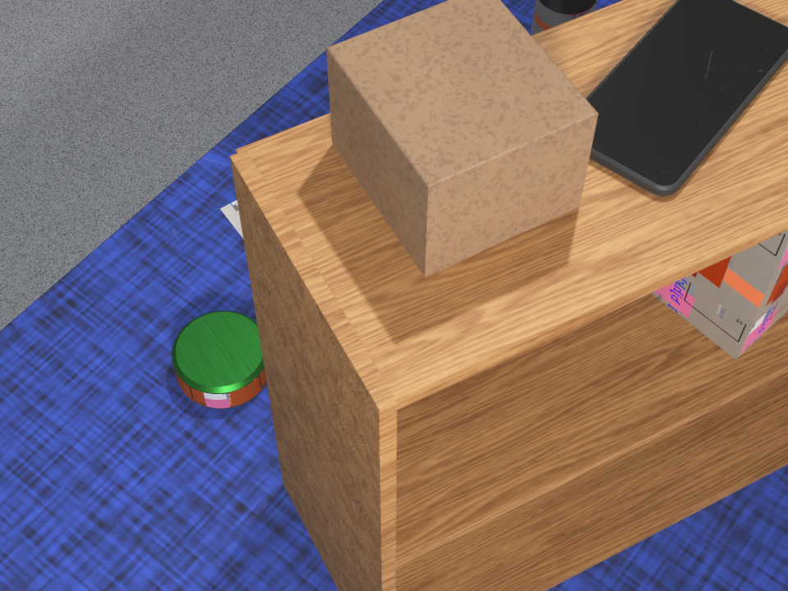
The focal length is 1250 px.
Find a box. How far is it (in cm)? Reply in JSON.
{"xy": [459, 129], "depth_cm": 61.6}
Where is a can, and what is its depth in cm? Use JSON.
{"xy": [219, 359], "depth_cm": 108.4}
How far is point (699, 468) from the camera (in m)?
1.05
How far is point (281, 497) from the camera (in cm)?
105.0
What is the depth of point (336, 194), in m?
0.69
